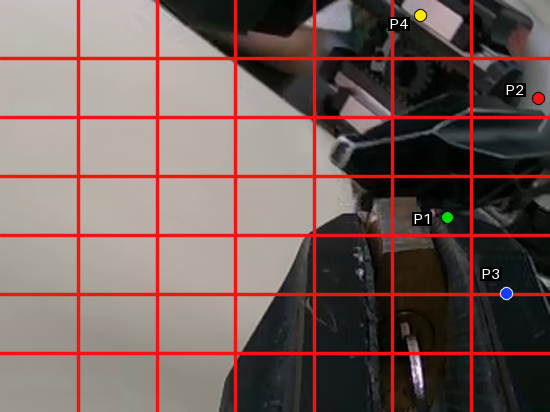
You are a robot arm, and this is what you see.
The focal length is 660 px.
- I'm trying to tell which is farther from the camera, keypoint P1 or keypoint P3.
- keypoint P1
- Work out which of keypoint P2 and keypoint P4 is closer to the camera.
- keypoint P4
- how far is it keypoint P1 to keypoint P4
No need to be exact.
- 102mm
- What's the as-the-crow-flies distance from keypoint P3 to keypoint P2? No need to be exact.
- 163mm
